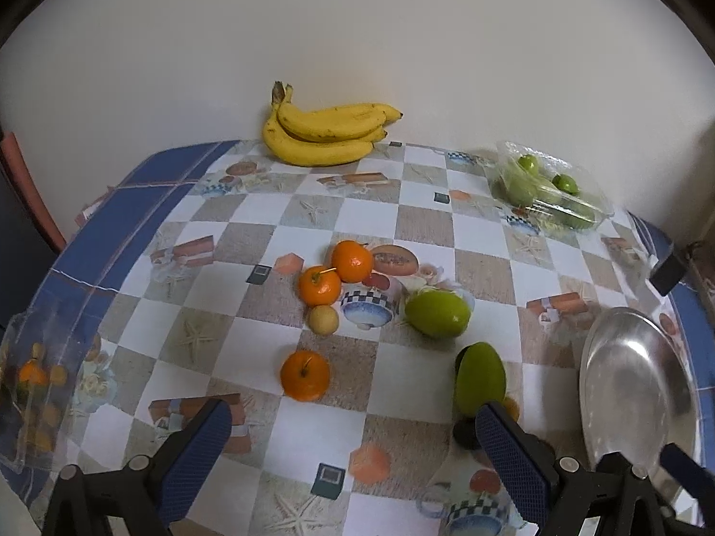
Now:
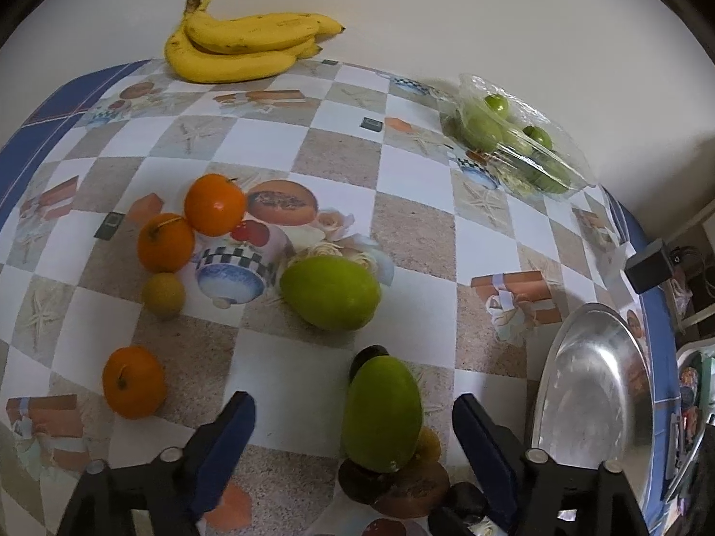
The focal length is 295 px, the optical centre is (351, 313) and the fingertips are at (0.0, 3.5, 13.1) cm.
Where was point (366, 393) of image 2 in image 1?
[471, 367]
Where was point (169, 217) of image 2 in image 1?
[323, 268]
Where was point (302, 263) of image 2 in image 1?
[415, 299]
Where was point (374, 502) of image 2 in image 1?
[477, 457]
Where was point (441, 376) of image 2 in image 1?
[513, 368]
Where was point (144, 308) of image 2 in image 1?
[304, 331]
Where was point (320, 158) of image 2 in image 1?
[412, 227]
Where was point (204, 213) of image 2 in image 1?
[347, 267]
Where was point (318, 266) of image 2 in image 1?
[429, 297]
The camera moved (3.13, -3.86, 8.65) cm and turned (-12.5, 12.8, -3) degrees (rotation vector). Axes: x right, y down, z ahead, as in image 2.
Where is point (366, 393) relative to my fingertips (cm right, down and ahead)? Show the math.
In image 1: (471, 367)
Lens distortion: small
Without the rotation = (471, 367) rotated by (12.5, -12.8, 3) degrees = (397, 305)
Shift in y = 305 − 393 = -88 px
Pixels from centre = 305 − 313 = -8 px
Depth = (focal length × move down − pixels from centre × move ahead) ÷ shift = (295 × (-3.86) − (-8) × 8.65) ÷ (-88) = (-1138.7 − (-69.2)) ÷ (-88) = -1069.5 ÷ (-88) = 12.2 cm
Right of the camera = (x − centre x) × depth ÷ focal length = (366 − 351) × 12.2 ÷ 295 = 0.6 cm
Down from the camera = (y − centre y) × depth ÷ focal length = (393 − 313) × 12.2 ÷ 295 = 3.3 cm
Offset = (right, down, depth) − fingertips = (0.6, 3.3, 12.2) − (0.0, 3.5, 13.1) = (0.6, -0.2, -0.9) cm
Between the fingers? yes
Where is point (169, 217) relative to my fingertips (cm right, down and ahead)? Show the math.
In image 1: (323, 268)
Lens distortion: too large to triangulate
Estimated depth ≈ 13.7 cm
Right of the camera ≈ -10.3 cm
Down from the camera ≈ -5.5 cm
Offset = (right, down, depth) − fingertips = (-10.3, -5.5, 13.7) − (0.0, 3.5, 13.1) = (-10.3, -9.0, 0.6) cm
Between the fingers? no
